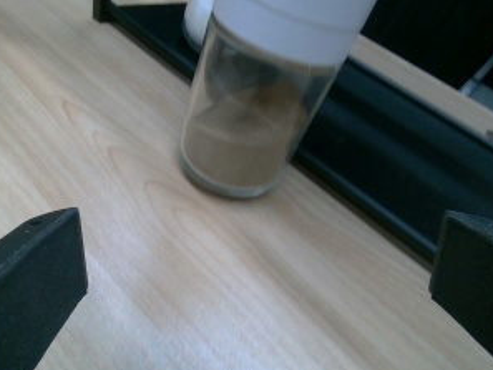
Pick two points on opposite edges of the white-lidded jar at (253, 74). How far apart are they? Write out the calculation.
Real size ≈ 5.5 cm
Edges: (203, 49), (317, 106)
Apparent size = √((317 − 203)² + (106 − 49)²) = 127 px
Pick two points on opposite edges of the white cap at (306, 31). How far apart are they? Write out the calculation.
Real size ≈ 4.8 cm
Edges: (229, 31), (359, 31)
Apparent size = 359 − 229 = 130 px
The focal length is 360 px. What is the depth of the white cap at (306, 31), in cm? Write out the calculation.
Depth = focal length × real size ÷ apparent size = 360 × 4.8 ÷ 130 = 13.3 cm
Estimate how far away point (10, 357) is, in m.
0.061
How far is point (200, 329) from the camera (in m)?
0.137
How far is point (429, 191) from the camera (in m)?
0.244
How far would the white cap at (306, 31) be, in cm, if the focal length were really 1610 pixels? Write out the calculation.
Depth = focal length × real size ÷ apparent size = 1610 × 4.8 ÷ 130 = 59.4 cm
